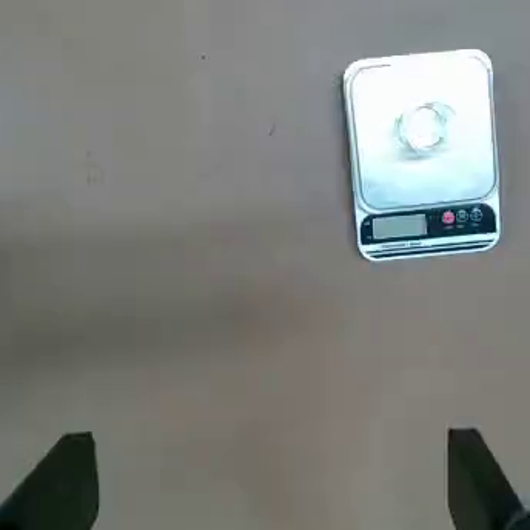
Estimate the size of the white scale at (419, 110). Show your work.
Physical size ≈ 20.3 cm
Edge pixels: (415, 54), (433, 255)
Size in the image = √((433 − 415)² + (255 − 54)²) = 202 px
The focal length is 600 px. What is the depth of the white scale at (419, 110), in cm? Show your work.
Distance from the camera = focal length × physical size ÷ size in the image = 600 × 20.3 ÷ 202 = 60.3 cm
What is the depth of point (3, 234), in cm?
63.3
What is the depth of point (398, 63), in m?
0.577
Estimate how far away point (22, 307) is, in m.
0.646
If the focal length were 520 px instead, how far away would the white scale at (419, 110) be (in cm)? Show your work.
Distance from the camera = focal length × physical size ÷ size in the image = 520 × 20.3 ÷ 202 = 52.3 cm
